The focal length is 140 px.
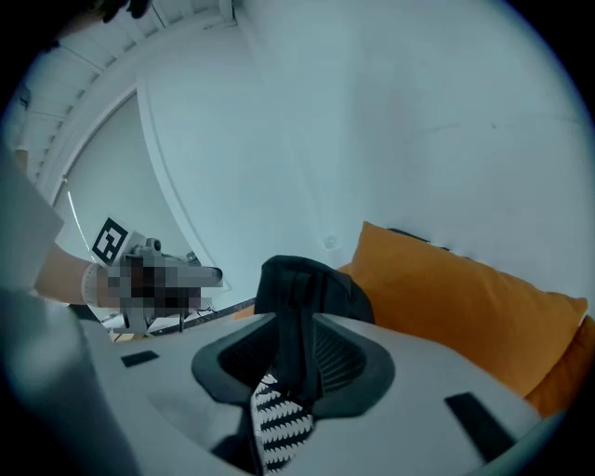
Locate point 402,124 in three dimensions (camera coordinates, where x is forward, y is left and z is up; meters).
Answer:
(0.243, -0.260, 0.285)

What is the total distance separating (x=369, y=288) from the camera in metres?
0.28

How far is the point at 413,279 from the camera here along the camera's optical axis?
0.690 feet

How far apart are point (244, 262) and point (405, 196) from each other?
108.9 cm

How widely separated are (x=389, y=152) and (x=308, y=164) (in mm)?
613

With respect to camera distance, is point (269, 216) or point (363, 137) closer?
point (363, 137)

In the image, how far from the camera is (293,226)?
101.3 centimetres

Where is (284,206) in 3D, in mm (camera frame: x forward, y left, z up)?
(956, 98, 218)

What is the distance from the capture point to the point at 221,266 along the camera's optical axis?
3.494 ft

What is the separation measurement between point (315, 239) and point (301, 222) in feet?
0.57

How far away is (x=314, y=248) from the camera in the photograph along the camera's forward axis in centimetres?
109.3

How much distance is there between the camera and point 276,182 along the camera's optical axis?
0.89m

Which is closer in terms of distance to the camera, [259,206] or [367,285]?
[367,285]

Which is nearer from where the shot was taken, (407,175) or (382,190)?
(407,175)

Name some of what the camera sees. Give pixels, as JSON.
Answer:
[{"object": "strap", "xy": [297, 349]}]

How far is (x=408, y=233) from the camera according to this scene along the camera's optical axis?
0.36m

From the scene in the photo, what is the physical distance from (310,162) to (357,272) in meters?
0.78

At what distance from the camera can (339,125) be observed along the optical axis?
1.553ft
